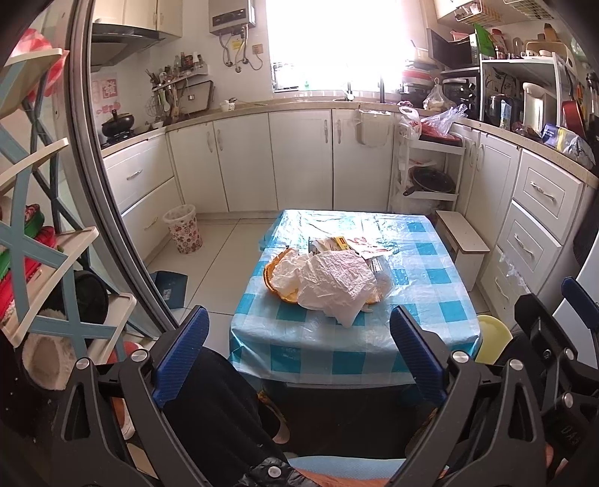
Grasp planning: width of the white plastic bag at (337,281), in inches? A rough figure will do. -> 5 inches
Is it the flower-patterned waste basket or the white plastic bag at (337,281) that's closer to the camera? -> The white plastic bag
